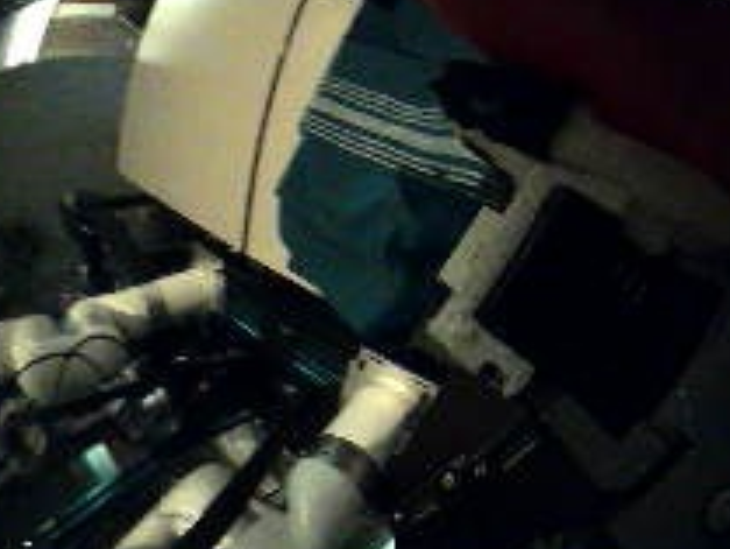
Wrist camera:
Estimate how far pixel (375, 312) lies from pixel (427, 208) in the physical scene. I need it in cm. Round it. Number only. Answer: 12
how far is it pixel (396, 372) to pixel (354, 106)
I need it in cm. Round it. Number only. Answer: 35
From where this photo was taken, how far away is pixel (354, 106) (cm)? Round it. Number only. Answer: 25
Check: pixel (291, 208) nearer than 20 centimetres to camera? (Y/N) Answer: N
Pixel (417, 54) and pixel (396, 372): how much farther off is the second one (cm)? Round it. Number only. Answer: 15
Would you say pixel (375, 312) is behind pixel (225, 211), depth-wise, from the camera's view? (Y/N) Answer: N
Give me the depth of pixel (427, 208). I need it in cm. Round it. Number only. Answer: 22
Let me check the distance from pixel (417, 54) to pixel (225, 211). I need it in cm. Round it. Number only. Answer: 36
